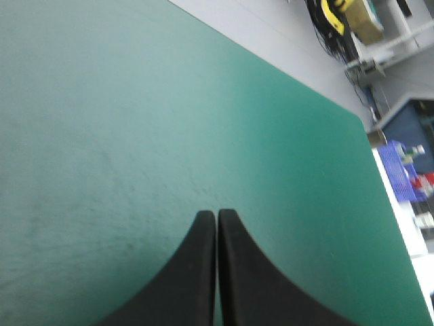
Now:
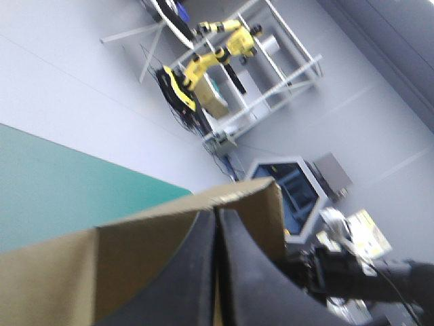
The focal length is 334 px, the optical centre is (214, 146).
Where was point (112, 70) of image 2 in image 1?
out of view
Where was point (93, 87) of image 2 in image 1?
[241, 3]
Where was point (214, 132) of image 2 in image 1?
[361, 60]
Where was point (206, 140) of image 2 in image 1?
[349, 67]
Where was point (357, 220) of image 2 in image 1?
out of view
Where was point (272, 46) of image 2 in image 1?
out of view
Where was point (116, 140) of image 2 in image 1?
hidden
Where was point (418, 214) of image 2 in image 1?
out of view
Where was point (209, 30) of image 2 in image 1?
out of view
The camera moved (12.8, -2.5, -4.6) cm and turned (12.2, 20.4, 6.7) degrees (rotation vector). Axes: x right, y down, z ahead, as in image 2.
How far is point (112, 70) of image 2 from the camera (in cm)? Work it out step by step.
Same point in image 1: out of view, so can't triangulate
Depth by eye ≈ 331.2 cm
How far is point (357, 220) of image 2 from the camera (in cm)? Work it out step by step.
Same point in image 1: out of view, so can't triangulate
Depth by eye ≈ 414.2 cm
